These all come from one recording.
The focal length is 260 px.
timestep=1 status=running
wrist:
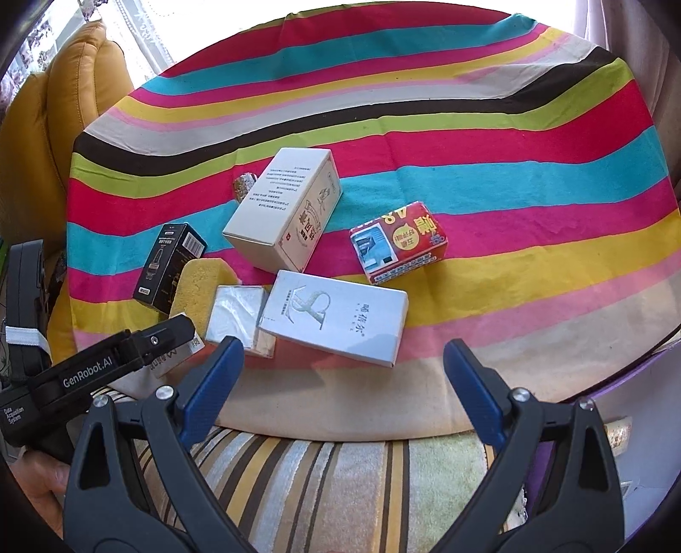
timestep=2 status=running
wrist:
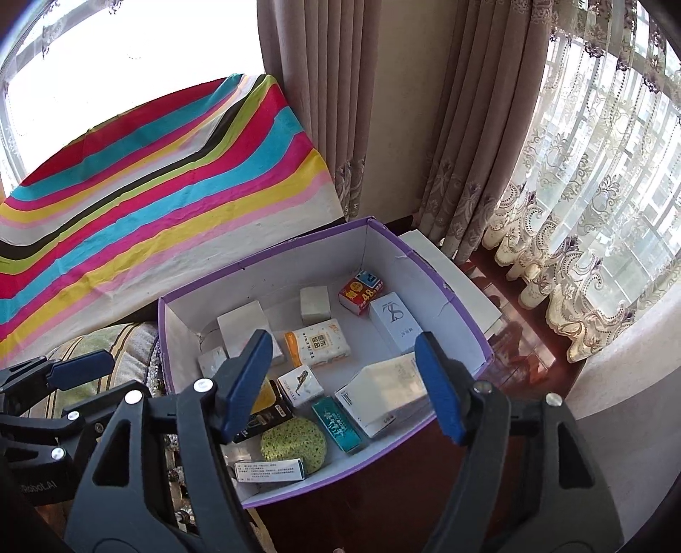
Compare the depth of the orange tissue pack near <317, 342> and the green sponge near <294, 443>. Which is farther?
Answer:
The orange tissue pack
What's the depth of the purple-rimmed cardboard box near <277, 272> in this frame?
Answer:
33.4 centimeters
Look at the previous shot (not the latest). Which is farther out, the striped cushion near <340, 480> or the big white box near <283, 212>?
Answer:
The big white box
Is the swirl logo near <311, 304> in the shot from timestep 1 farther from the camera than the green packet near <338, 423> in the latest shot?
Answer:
No
